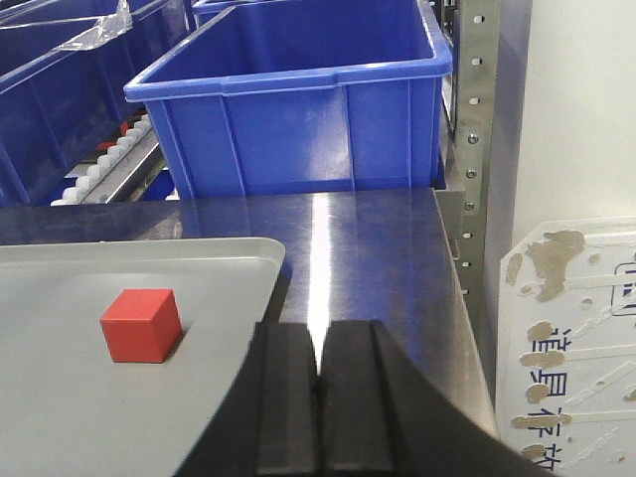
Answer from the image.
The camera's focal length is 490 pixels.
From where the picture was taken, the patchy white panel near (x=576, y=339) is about 33.4 inches away.
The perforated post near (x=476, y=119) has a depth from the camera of 25.9 inches.
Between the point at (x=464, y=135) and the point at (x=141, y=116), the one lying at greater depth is the point at (x=141, y=116).
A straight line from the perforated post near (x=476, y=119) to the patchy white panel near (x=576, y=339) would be 17.7 inches long.
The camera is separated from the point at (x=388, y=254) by 17.1 inches.
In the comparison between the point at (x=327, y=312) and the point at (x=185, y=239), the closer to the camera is the point at (x=327, y=312).
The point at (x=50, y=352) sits 13.8 inches from the camera.
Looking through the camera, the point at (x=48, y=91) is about 28.3 inches away.
